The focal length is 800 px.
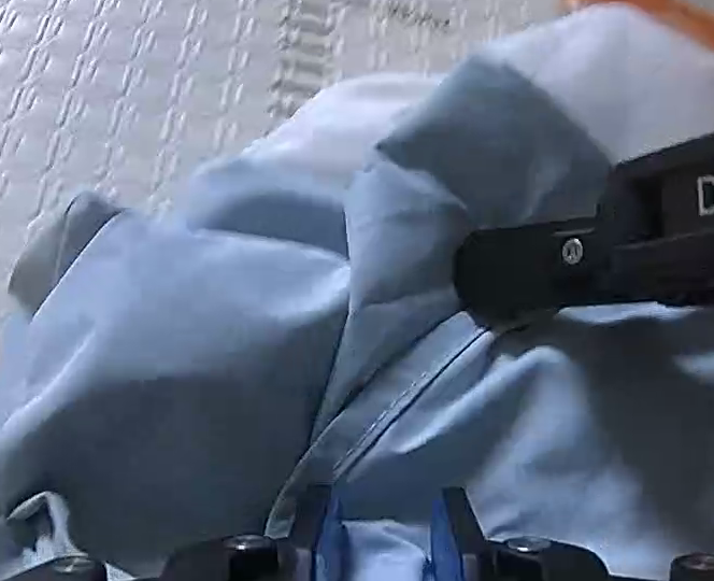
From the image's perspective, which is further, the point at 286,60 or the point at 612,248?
the point at 286,60

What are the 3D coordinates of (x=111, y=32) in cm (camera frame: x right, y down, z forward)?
(-8.7, -9.0, 26.2)

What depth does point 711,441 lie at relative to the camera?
141 mm

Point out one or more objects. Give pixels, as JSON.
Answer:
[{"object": "light blue garment", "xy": [187, 329]}]

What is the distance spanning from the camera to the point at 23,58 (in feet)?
0.805

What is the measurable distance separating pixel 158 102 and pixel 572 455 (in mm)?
178

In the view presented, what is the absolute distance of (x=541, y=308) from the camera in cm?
15.2

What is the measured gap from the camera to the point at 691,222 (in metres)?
0.128

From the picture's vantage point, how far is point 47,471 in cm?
13.8

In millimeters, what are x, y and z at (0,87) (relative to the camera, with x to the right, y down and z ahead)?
(-117, -66, 237)

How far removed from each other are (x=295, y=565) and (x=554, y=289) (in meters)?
0.075

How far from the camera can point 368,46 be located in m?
0.294

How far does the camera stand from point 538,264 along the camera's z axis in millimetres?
151

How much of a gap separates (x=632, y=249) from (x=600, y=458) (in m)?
0.039

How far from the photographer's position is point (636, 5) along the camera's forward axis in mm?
385

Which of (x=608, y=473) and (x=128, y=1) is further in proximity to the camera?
(x=128, y=1)
